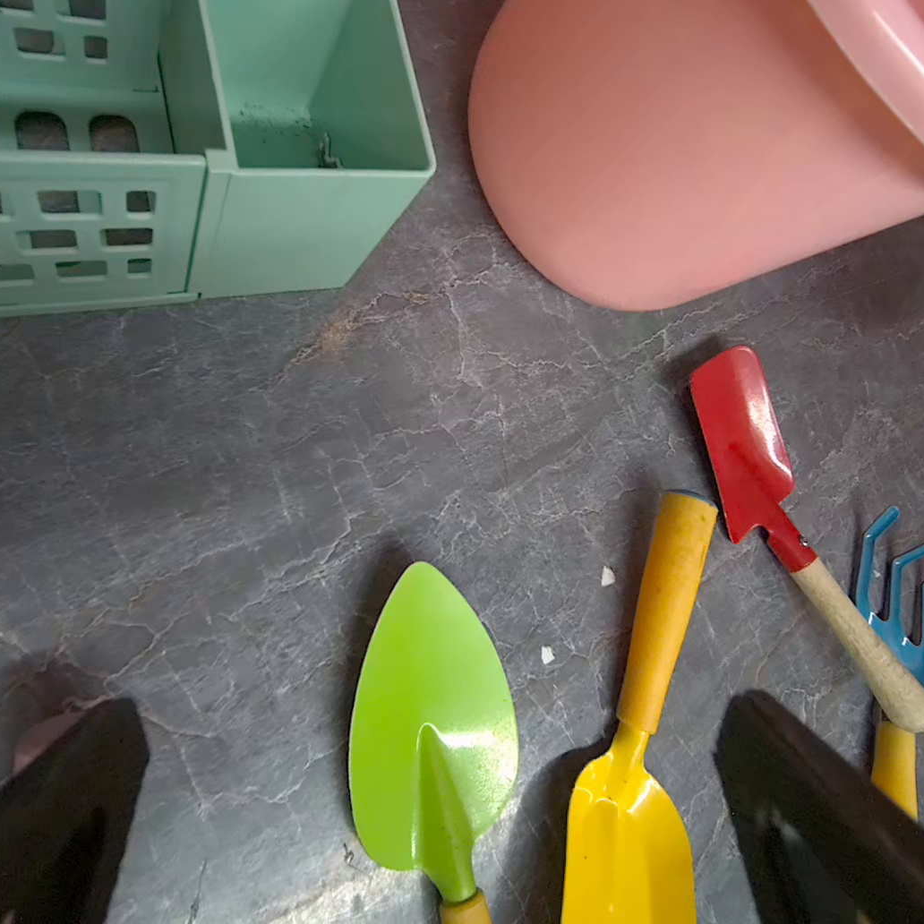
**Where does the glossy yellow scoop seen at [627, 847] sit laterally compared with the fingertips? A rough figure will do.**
right: 8 cm

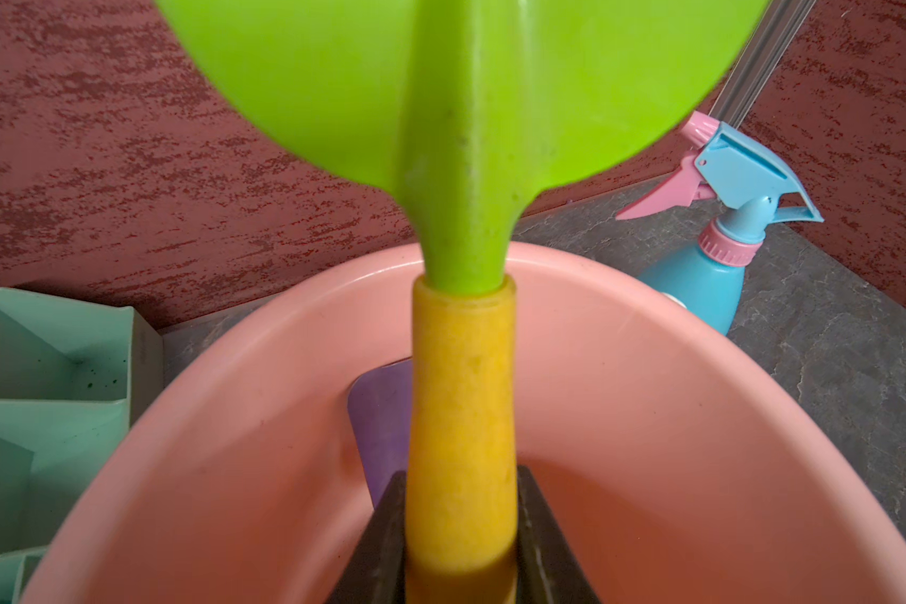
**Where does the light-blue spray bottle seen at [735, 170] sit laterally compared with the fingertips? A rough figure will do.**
right: 15 cm

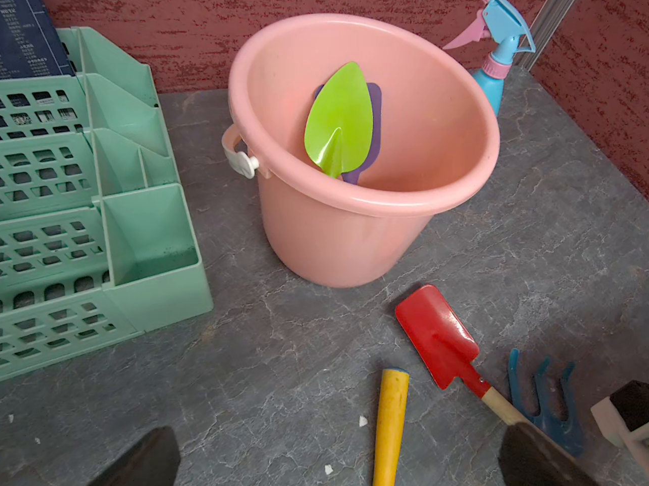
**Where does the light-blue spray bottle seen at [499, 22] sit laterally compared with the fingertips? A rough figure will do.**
right: 18 cm

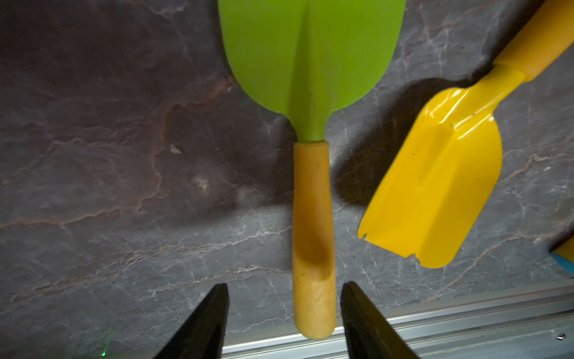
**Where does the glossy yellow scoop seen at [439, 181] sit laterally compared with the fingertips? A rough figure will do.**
right: 9 cm

